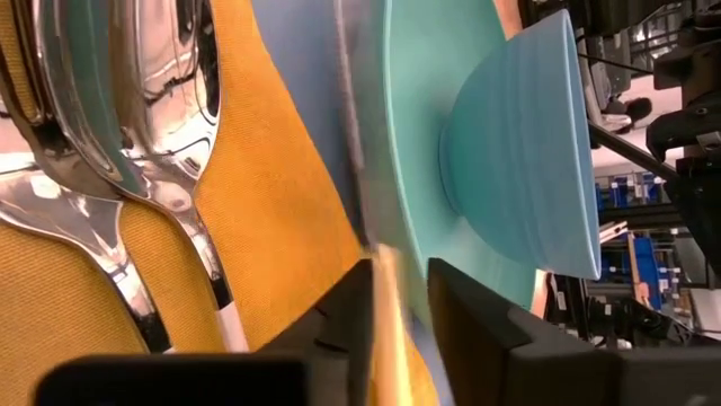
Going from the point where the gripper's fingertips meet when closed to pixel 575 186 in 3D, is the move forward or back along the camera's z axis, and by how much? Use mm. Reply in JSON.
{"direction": "forward", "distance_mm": 48}

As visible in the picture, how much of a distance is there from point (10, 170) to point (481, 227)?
209 mm

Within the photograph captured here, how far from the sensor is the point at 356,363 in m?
0.065

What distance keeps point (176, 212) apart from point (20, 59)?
0.137 feet

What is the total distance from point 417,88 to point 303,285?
14.5cm

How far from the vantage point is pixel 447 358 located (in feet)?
0.285

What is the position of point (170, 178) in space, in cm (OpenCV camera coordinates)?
(-4.8, -0.7, 9.1)

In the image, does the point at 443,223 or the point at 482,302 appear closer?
the point at 482,302

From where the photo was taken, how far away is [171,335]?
9.0 cm

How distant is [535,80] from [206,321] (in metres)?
0.168

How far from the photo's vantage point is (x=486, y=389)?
6.6 cm

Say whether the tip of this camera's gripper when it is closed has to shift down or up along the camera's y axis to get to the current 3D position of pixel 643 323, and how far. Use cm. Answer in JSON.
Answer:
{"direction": "down", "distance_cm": 21.4}

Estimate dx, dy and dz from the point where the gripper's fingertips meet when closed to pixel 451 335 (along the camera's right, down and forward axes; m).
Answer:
(0.010, 0.010, -0.027)

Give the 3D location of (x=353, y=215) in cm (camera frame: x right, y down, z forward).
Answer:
(-0.5, 0.4, 16.0)

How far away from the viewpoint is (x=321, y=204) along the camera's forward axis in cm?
13.4

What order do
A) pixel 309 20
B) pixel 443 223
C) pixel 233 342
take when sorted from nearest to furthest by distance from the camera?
1. pixel 233 342
2. pixel 309 20
3. pixel 443 223

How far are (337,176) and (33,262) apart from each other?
10.4 centimetres

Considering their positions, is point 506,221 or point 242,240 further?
point 506,221

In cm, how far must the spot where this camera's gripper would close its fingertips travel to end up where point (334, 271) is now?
3.6

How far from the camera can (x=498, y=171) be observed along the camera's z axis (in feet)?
0.619

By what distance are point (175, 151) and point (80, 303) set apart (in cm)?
3.9

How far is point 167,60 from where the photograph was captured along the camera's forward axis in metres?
0.090

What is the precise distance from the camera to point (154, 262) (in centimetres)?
8.8

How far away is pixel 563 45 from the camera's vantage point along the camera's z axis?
6.45 inches

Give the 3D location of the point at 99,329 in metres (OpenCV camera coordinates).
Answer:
(-0.057, 0.026, 0.078)

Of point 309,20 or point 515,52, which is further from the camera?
point 515,52

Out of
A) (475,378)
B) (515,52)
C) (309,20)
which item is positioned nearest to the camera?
(475,378)
